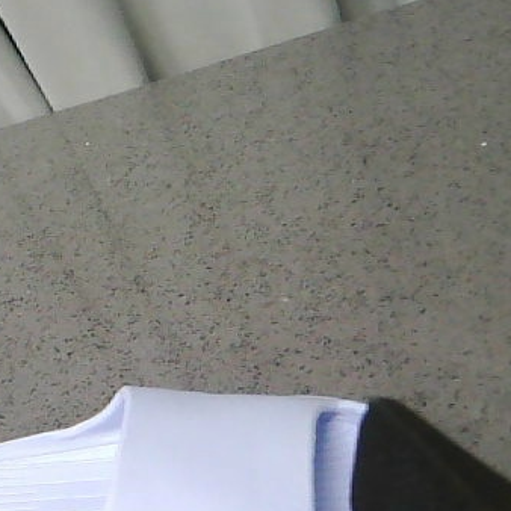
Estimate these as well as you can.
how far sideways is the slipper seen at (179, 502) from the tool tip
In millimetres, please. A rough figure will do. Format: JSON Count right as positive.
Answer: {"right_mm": 10}
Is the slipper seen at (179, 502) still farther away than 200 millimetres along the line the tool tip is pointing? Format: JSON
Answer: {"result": false}
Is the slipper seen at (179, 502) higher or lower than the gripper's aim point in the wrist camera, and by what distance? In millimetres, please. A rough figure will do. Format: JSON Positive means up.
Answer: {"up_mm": -107}
